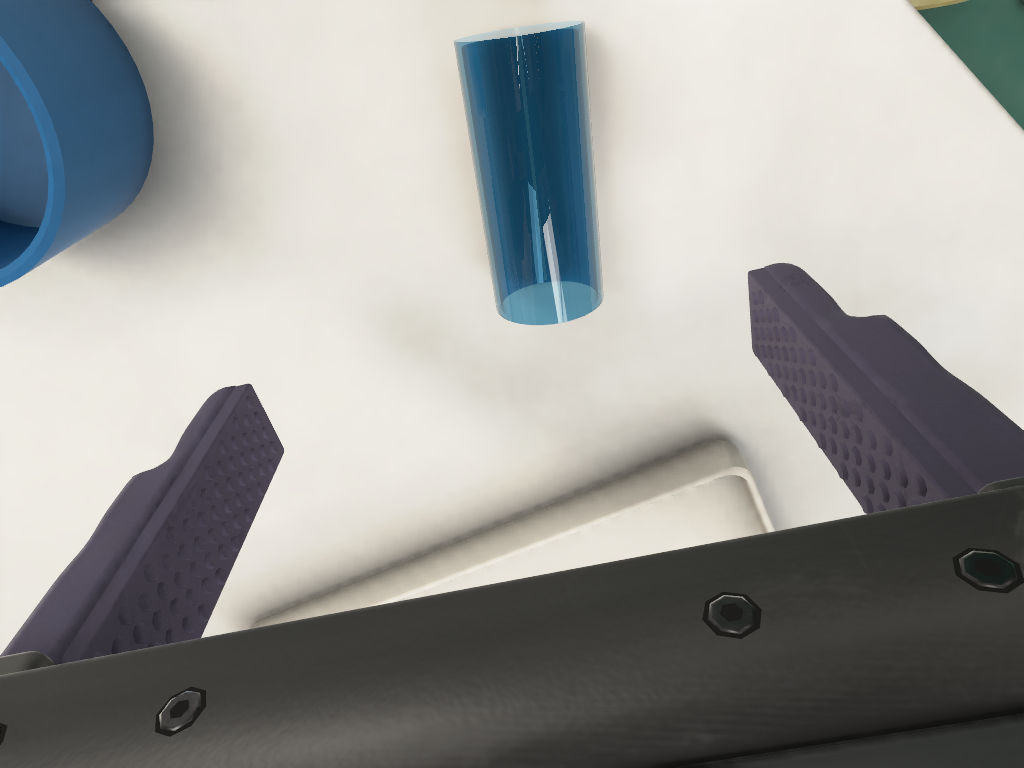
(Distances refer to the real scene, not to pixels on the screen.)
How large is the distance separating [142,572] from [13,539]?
21.4 cm

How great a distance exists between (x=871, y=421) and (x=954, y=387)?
12 millimetres

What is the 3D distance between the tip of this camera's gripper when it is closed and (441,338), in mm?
76

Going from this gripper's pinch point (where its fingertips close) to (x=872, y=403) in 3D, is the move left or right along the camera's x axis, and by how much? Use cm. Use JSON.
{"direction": "right", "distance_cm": 5.4}

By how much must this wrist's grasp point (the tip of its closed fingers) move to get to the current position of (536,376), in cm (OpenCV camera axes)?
(1.1, 0.1, 8.1)

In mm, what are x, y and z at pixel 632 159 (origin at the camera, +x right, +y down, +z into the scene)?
(35, -65, 197)

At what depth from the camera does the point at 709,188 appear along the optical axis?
20.2 cm

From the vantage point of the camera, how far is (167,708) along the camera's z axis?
0.063 metres

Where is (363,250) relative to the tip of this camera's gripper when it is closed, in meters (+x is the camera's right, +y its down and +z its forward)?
(-0.043, -0.037, 0.057)

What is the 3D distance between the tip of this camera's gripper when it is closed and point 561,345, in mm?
78

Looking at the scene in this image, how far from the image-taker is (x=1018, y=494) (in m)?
0.061

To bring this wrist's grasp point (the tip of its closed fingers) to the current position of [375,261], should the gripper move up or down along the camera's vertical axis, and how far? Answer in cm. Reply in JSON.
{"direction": "up", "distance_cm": 3.4}

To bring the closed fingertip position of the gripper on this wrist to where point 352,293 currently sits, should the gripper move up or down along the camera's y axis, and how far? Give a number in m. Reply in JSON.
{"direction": "up", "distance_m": 0.025}

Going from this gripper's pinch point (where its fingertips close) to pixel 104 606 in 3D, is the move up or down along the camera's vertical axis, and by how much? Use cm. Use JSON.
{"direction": "down", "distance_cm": 3.6}

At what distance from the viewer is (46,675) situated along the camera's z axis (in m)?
0.070

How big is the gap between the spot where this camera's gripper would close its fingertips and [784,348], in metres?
0.060

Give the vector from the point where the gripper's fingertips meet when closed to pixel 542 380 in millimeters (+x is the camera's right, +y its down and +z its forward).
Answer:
(13, 3, 82)

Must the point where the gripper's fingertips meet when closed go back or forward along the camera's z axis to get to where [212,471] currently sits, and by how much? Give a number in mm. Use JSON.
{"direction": "back", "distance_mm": 24}

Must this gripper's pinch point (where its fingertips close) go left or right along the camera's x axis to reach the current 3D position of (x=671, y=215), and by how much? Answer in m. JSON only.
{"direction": "right", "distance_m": 0.051}

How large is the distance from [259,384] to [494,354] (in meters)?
0.082
